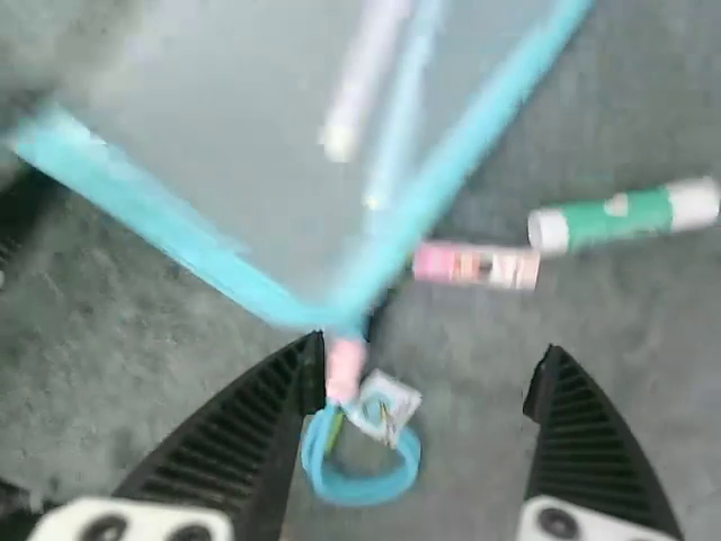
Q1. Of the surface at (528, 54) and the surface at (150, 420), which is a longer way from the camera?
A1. the surface at (150, 420)

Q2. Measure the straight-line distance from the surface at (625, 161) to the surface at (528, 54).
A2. about 6.8 cm

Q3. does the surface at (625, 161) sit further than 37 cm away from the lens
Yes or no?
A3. no

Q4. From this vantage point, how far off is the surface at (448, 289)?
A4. about 25.4 cm

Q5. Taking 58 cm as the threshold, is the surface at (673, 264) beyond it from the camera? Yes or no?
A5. no

